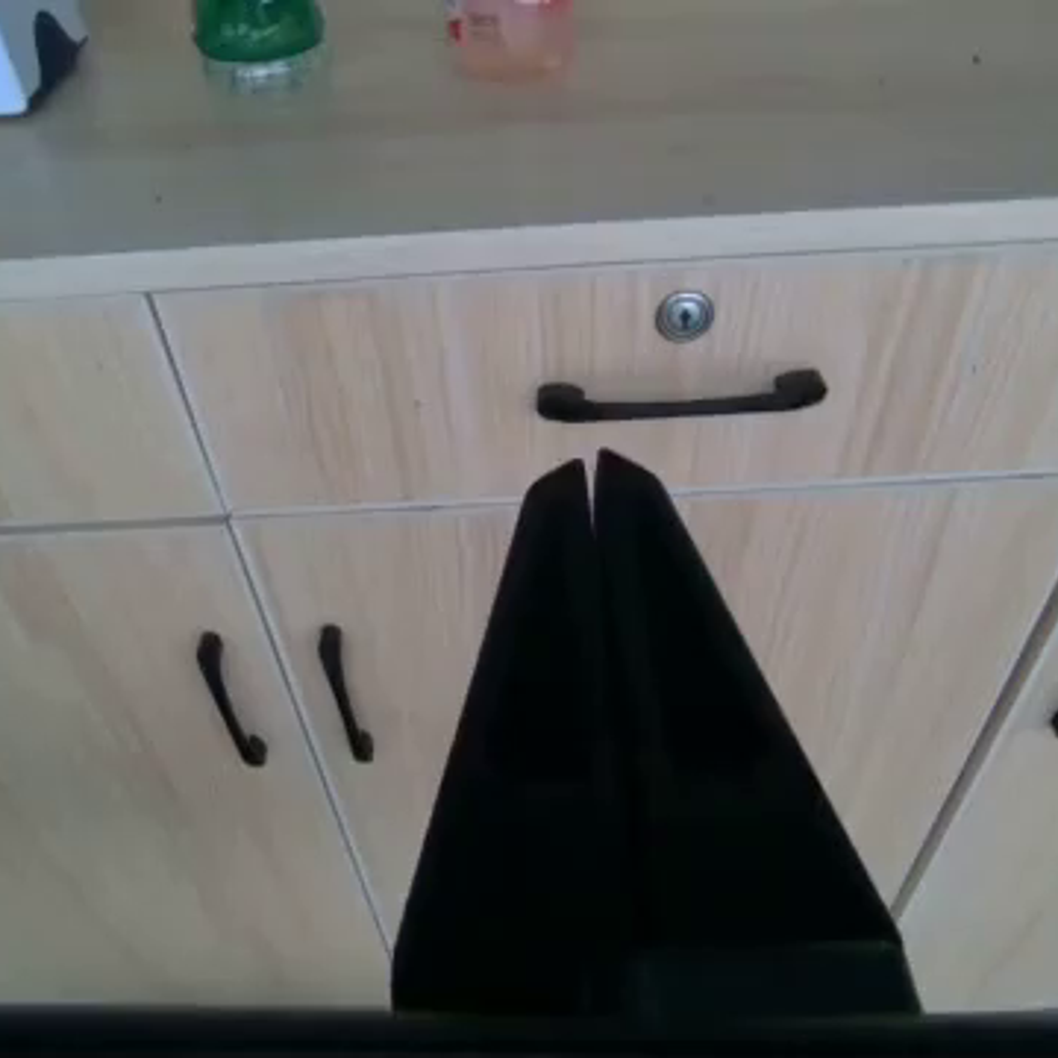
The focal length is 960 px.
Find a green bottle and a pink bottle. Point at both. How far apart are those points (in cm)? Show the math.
Green bottle: pixel (263, 42), depth ≈ 45.4 cm
Pink bottle: pixel (504, 54), depth ≈ 45.5 cm
Gap in the image plane ≈ 11.5 cm
Depth gap = 45.5 − 45.4 = 0.1 cm
Straight-line distance = √(gap in the image plane² + depth gap²) = √(11.5² + 0.1²) = 11.5 cm
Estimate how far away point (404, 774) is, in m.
0.641
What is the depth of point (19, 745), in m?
0.614
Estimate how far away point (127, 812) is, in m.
0.687
